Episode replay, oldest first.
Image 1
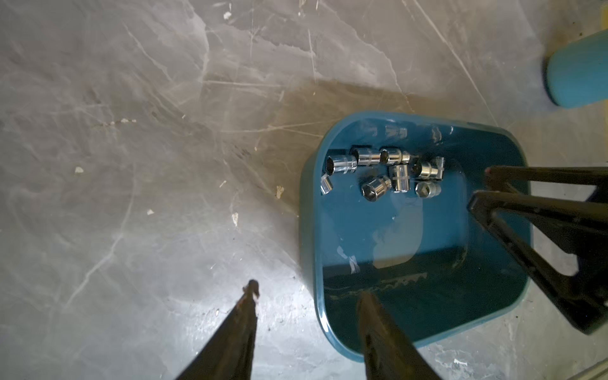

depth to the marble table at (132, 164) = 0.153 meters.
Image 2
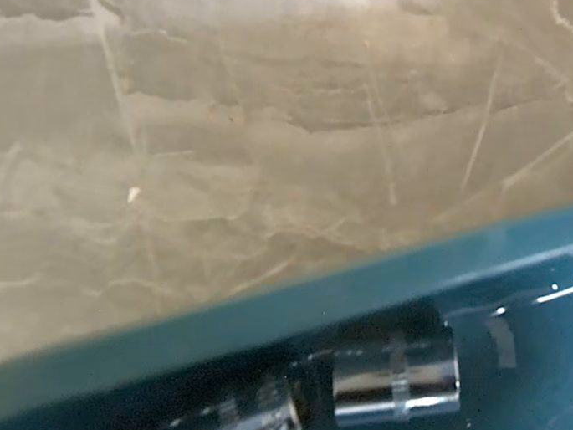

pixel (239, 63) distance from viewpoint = 0.137 meters.
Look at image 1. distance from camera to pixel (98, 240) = 0.146 meters.
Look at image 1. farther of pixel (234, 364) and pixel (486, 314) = Pixel (486, 314).
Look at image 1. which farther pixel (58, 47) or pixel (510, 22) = Pixel (510, 22).
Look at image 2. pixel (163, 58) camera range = 0.139 meters.
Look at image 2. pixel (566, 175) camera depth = 0.121 meters.
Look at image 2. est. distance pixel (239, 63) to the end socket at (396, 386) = 0.076 meters.
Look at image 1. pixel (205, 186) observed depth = 0.170 meters.
